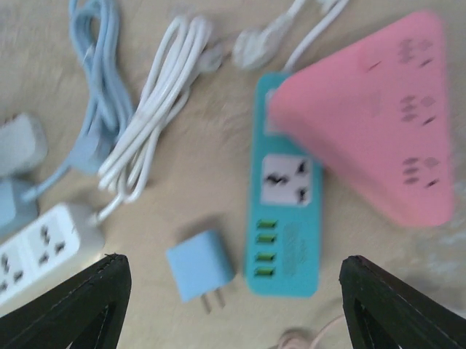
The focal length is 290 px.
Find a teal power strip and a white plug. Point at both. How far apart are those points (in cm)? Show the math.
Teal power strip: pixel (285, 192), depth: about 19.8 cm
White plug: pixel (23, 141), depth: about 29.6 cm
Difference across the image: about 26.1 cm
Depth difference = 29.6 - 19.8 = 9.8 cm
Distance = sqrt(difference across the image^2 + depth difference^2) = sqrt(26.1^2 + 9.8^2) = 27.9 cm
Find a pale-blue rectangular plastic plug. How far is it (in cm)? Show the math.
Location: (199, 263)
Opposite edges: (177, 283), (229, 262)
Size in pixels = sqrt((229 - 177)^2 + (283 - 262)^2) = 56 px
True size: about 4.2 cm
Distance from the camera = focal length * true size / size in pixels = 290 * 4.2 / 56 = 21.8 cm
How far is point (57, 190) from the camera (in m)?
0.29
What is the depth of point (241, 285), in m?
0.23
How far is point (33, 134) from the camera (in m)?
0.30
